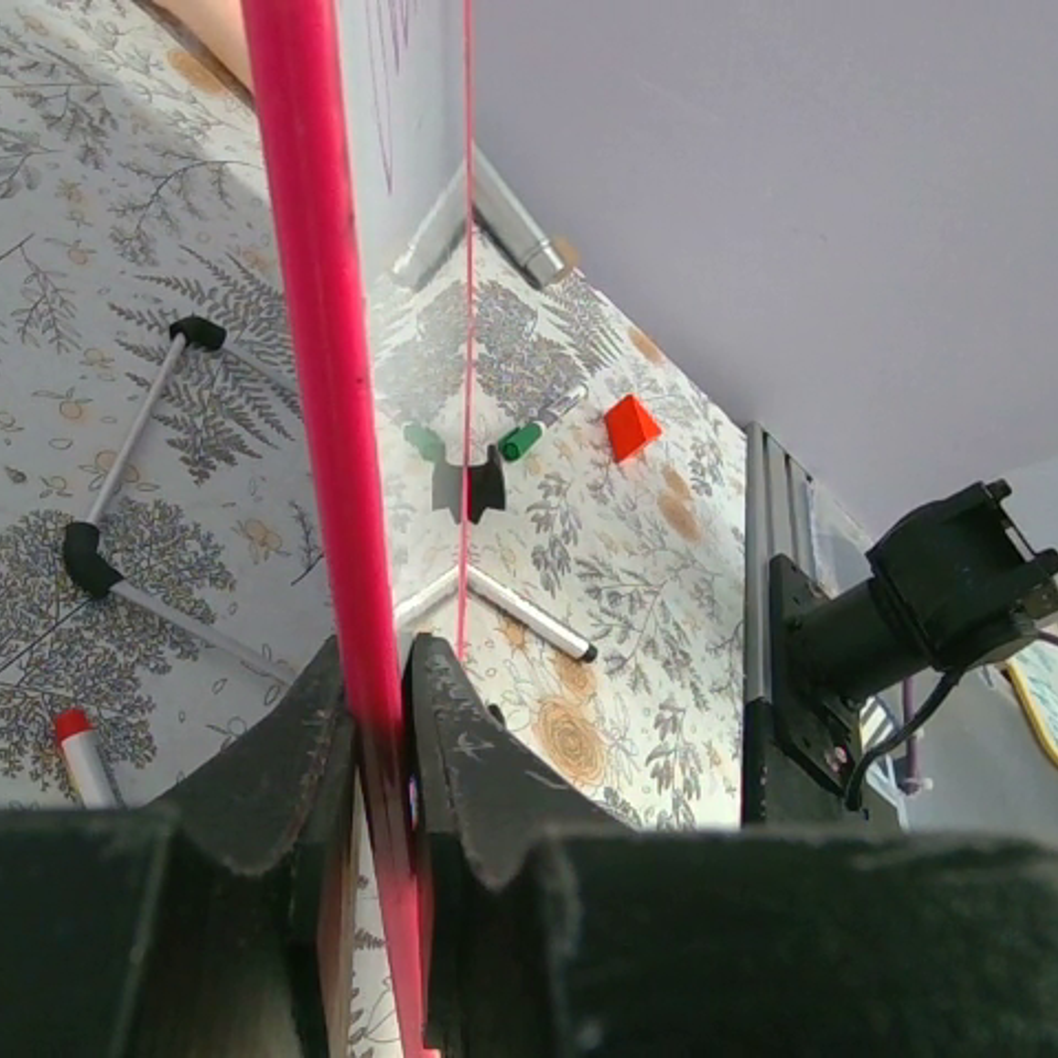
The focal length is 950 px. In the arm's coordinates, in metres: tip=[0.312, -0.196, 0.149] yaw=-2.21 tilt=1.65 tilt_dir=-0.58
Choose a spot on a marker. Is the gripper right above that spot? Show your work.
Marker: pixel (78, 739)
Going straight down, the gripper lands at: (49, 950)
Offset right in the image ≈ -0.010 m, after correcting for the viewing angle (in raw pixels, the point is right of the landing spot)
Offset up in the image ≈ 0.051 m
Image right, in the arm's axes = (cos(yaw), sin(yaw)) = (cos(-2.21), sin(-2.21)) = (-0.597, -0.803)
Image up, in the arm's axes = (-sin(yaw), cos(yaw)) = (0.803, -0.597)
Move = offset right × image right + offset up × image up = -0.010 × (-0.597, -0.803) + 0.051 × (0.803, -0.597) = (0.047, -0.022) m
New position = tip + move = (0.312, -0.196) + (0.047, -0.022) = (0.359, -0.218) m
Distance to move = √(0.047² + (-0.022)²) = 0.052 m
Lined up (within 0.02 m)? 0.052 ≥ 0.02, so no
